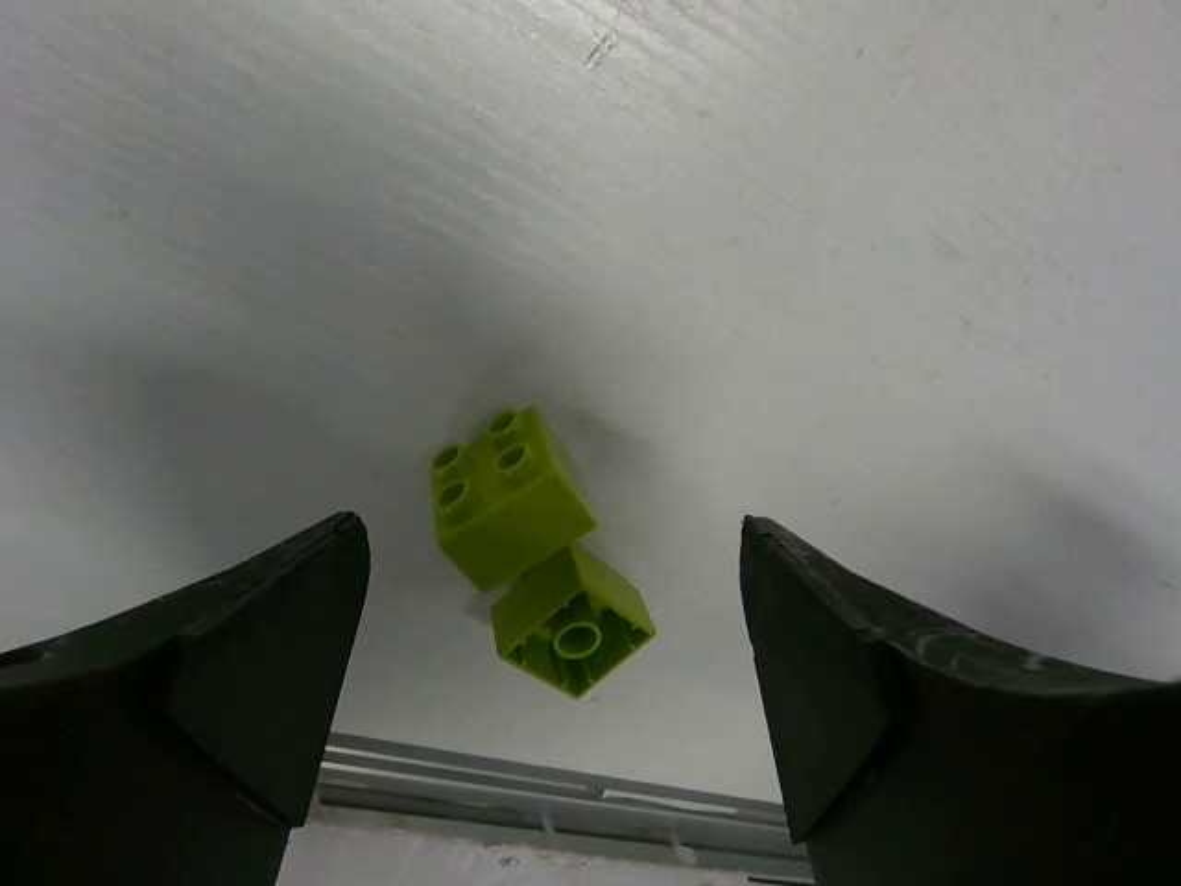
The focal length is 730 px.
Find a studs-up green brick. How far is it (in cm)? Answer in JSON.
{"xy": [513, 495], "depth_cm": 15.8}
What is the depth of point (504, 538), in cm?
16.3
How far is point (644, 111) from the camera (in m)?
0.15
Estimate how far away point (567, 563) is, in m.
0.19
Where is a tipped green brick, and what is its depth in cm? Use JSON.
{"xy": [572, 624], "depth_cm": 19.5}
